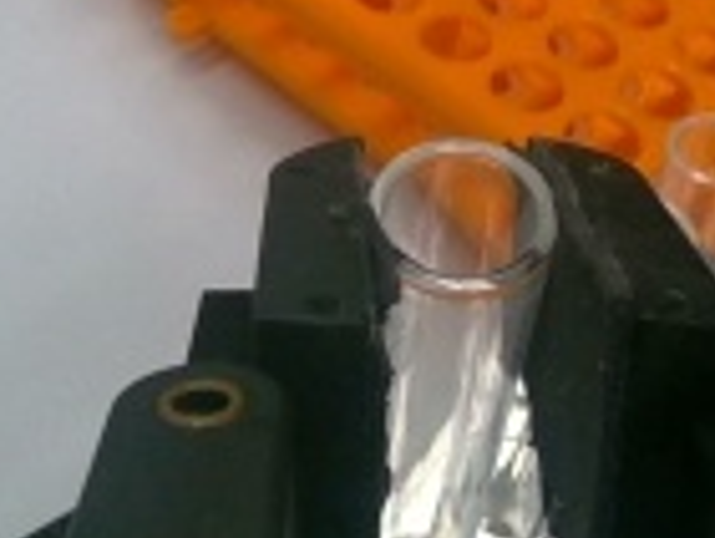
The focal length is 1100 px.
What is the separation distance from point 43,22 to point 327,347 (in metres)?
0.280

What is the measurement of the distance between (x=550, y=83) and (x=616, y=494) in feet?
0.629

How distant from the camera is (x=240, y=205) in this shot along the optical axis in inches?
11.58

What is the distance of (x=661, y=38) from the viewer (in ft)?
0.892

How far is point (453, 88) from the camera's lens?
10.07 inches

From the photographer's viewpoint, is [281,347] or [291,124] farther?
[291,124]

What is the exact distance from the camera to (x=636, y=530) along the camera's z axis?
0.084 m

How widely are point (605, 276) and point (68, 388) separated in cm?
19.7

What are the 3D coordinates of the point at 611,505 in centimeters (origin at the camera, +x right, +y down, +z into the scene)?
(1.9, 1.8, 8.4)

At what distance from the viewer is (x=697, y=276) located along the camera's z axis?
85 mm

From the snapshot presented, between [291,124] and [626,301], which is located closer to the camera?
[626,301]

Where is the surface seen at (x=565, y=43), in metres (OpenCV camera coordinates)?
(0.052, -0.057, 0.276)

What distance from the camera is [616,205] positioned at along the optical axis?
9.5 cm

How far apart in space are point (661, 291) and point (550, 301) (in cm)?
1.4

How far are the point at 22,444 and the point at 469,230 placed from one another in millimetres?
179

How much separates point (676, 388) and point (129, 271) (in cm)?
21.5

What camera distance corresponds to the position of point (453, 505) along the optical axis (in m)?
0.113

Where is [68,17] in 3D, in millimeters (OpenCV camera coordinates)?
(-89, -77, 334)

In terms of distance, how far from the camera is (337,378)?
80 millimetres

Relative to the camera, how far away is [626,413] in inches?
3.20
